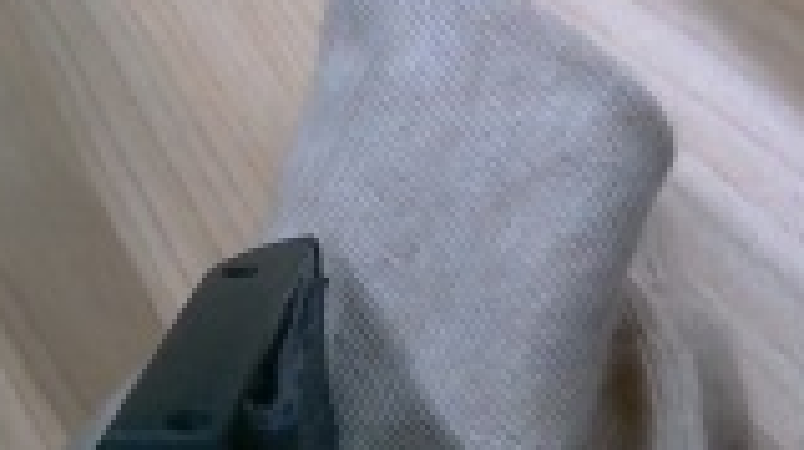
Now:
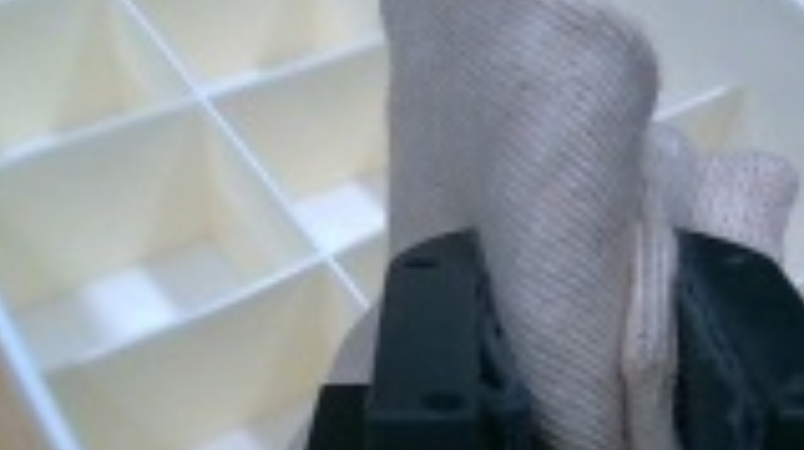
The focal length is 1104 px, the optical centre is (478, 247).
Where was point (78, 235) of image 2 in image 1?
out of view
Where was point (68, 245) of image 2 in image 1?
out of view
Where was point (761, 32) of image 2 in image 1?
out of view
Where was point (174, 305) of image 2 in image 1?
out of view
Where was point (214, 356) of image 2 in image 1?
out of view
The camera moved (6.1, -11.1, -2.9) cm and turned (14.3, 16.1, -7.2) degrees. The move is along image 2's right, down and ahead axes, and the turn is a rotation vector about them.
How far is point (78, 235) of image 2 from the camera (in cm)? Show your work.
Match in image 1: out of view, so can't triangulate
Depth by eye ≈ 26.2 cm
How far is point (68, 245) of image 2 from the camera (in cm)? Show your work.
Match in image 1: out of view, so can't triangulate
Depth by eye ≈ 26.3 cm
